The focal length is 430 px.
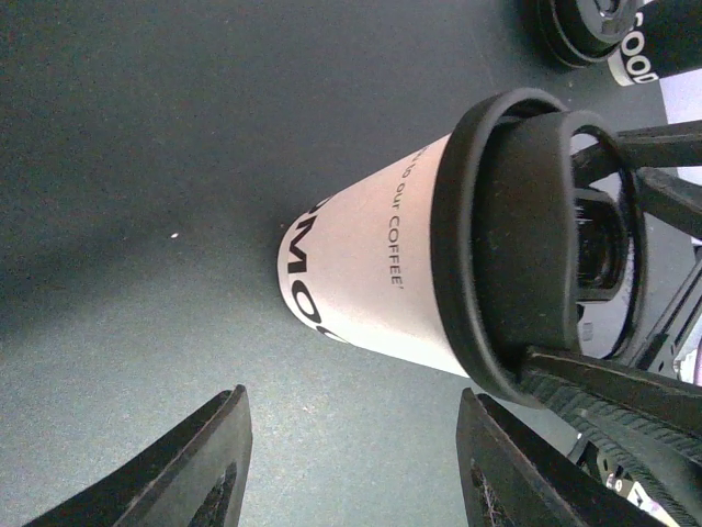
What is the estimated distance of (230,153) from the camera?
18.3 centimetres

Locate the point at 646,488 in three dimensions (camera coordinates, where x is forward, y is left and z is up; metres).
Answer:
(0.106, -0.073, -0.055)

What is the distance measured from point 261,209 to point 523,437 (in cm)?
14.8

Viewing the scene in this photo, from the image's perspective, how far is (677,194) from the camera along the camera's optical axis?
5.11 inches

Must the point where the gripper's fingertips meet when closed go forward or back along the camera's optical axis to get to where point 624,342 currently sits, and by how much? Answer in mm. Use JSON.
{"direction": "forward", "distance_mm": 30}

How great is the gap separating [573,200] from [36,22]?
0.577 feet

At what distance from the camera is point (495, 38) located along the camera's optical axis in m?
0.30

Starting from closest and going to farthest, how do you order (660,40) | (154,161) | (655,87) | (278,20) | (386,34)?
1. (154,161)
2. (278,20)
3. (386,34)
4. (660,40)
5. (655,87)

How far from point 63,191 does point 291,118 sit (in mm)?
99

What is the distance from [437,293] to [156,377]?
0.12 m

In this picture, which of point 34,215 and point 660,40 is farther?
point 660,40

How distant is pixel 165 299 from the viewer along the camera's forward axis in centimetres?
16.4

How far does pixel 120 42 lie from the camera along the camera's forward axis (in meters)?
0.16

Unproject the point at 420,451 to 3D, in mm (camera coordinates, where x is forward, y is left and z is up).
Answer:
(241, -38, -104)

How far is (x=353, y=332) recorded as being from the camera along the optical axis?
149mm

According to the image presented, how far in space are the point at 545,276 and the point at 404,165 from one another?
0.06 m

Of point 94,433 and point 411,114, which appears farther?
point 411,114

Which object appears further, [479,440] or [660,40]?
[660,40]

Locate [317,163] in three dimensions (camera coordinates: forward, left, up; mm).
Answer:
(208, 17, 50)

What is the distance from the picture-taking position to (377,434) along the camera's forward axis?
0.22 metres

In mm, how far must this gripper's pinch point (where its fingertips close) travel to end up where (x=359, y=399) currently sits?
126

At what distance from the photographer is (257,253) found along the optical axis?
0.616ft

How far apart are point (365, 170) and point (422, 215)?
0.13 meters

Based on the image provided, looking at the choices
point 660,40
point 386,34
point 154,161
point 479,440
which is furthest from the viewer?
point 660,40

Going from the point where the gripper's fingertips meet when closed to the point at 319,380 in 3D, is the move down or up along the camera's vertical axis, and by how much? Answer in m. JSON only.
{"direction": "down", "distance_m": 0.021}

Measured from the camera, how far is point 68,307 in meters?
0.15

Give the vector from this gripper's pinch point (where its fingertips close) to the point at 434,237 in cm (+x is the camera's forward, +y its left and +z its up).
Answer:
(0.3, -1.8, 4.0)
